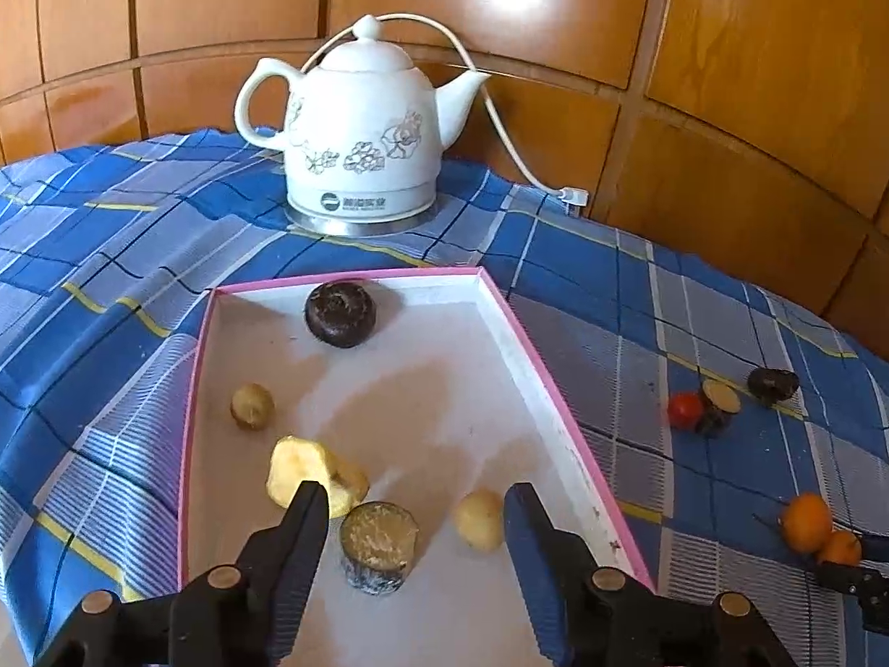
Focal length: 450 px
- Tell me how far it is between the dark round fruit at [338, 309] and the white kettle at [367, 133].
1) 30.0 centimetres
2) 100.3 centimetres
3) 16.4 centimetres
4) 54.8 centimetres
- 3
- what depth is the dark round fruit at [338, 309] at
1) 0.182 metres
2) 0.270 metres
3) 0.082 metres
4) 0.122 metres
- 2
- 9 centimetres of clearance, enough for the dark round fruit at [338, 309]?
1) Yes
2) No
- 1
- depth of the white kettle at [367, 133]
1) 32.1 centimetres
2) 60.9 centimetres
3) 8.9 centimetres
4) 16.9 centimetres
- 1
